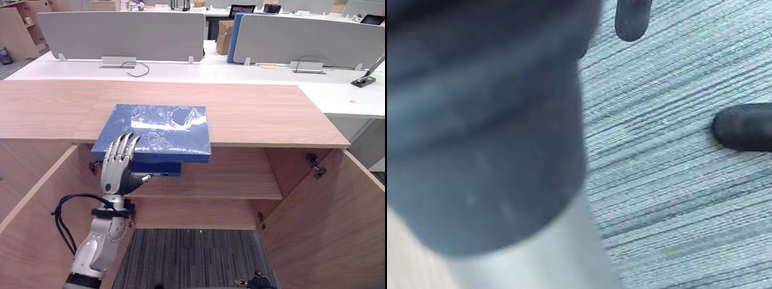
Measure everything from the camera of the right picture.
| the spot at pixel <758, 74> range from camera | 573 mm |
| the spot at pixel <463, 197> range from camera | 48 mm |
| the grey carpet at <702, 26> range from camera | 591 mm |
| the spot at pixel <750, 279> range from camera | 561 mm |
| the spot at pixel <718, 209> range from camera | 574 mm |
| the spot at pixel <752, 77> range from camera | 575 mm |
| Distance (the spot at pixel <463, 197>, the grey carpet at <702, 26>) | 613 mm |
